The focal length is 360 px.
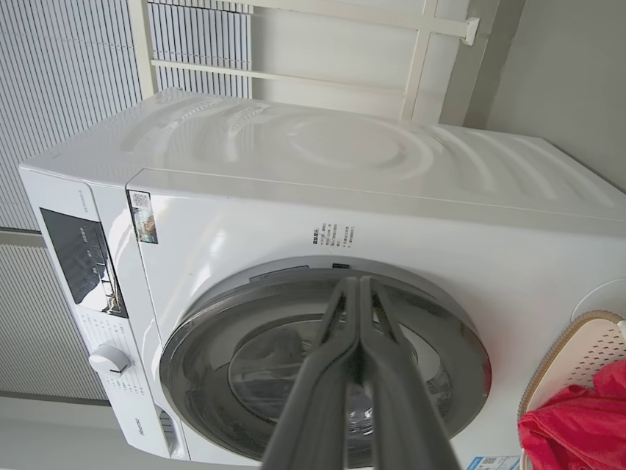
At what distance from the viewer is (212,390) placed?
0.53 meters

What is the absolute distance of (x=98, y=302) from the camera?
18.86 inches

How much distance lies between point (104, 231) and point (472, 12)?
3.688ft

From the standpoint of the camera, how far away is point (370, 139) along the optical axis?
0.58m

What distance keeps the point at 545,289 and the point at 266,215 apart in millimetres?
356

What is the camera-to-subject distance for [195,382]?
1.646 feet

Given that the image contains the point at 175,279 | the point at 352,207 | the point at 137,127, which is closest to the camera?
the point at 352,207

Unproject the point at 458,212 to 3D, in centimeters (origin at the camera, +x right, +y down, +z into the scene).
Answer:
(16.4, -2.5, 40.0)

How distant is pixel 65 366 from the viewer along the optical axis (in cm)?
197.9

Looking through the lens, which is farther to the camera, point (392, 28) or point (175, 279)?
point (392, 28)

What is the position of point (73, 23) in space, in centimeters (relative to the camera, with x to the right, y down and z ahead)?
(-72.6, -64.0, 112.7)

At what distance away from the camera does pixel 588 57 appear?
62.6 centimetres

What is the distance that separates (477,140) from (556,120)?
9.18 inches

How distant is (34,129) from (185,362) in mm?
1285

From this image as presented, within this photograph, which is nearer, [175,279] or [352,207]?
[352,207]

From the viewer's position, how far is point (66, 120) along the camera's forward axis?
1.30 meters

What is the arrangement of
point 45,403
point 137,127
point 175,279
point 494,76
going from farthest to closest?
point 45,403
point 494,76
point 137,127
point 175,279

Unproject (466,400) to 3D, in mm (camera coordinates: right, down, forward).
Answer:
(215, 234, 495)

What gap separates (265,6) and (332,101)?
32.5 cm

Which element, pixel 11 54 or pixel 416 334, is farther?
pixel 11 54

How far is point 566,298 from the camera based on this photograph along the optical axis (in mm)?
438

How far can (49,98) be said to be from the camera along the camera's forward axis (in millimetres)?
1255

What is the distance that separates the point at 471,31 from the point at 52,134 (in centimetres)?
141.2
